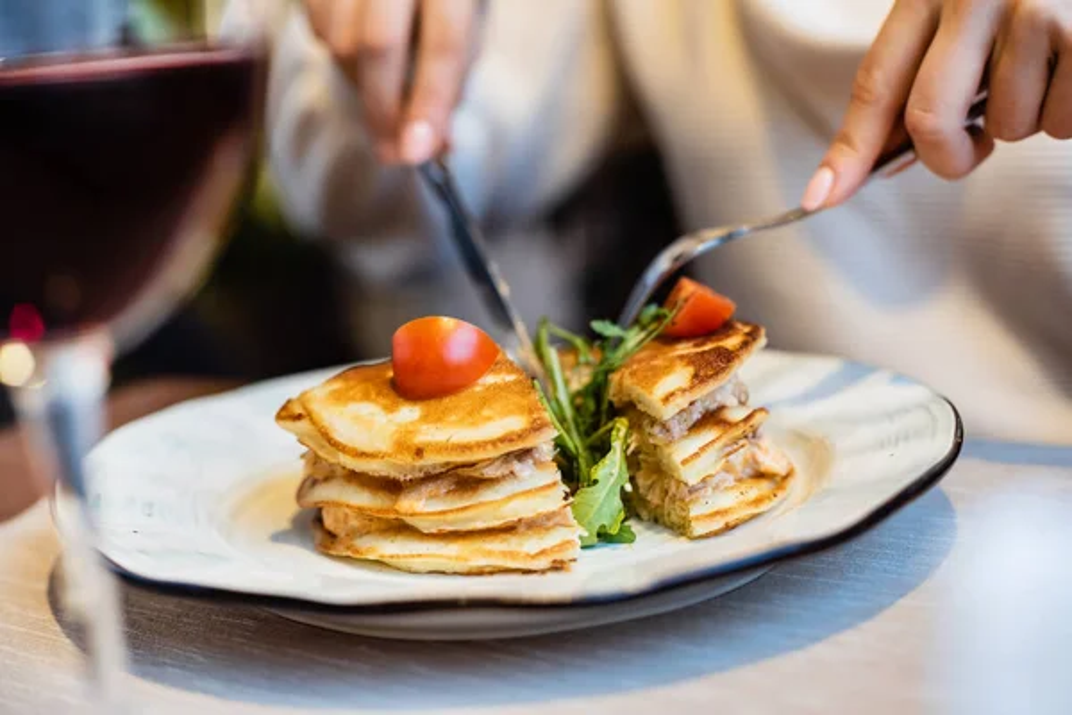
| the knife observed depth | 63.1cm |
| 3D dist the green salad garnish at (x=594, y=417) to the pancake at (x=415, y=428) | 8.6cm |
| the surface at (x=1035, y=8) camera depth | 52.2cm |
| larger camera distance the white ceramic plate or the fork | The fork |
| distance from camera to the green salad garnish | 53.7cm |
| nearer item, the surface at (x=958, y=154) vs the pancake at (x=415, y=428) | The pancake at (x=415, y=428) |
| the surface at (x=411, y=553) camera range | 46.3cm |
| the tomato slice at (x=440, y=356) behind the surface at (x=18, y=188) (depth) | 16.5cm |
